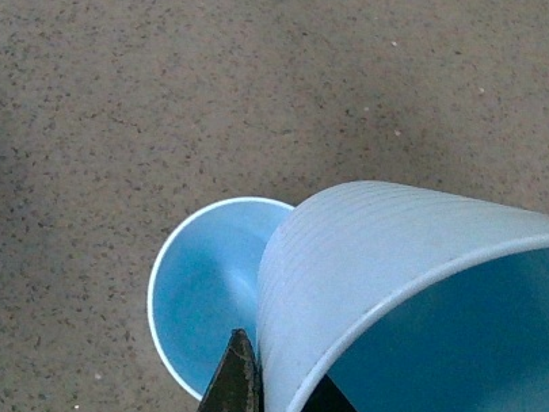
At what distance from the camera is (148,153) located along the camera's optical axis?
27.6cm

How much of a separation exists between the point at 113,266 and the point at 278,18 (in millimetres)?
178

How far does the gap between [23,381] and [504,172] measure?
29.3cm

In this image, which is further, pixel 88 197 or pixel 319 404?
pixel 88 197

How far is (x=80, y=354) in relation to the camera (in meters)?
0.237

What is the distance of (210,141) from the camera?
0.288 meters

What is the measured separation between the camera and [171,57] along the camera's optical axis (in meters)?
0.296

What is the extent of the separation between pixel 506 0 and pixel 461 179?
0.478 feet

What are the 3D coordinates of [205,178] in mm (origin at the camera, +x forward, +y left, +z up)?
(281, 37, 14)

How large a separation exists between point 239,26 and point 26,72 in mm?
123

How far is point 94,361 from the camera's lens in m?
0.238

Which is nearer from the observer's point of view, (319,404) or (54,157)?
(319,404)

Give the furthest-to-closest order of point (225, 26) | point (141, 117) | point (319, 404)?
point (225, 26) > point (141, 117) > point (319, 404)

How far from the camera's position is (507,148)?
350 mm

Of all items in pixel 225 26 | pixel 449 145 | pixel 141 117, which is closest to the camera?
pixel 141 117

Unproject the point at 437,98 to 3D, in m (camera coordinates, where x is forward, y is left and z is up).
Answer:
(0.345, -0.099, 0.066)

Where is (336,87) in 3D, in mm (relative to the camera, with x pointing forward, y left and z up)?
(324, -36, 69)

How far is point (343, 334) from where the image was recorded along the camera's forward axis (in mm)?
71

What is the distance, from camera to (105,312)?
0.808ft

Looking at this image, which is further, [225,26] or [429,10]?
[429,10]

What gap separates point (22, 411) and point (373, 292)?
0.209m

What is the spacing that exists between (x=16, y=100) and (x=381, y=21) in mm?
224

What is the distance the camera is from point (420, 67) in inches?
13.72
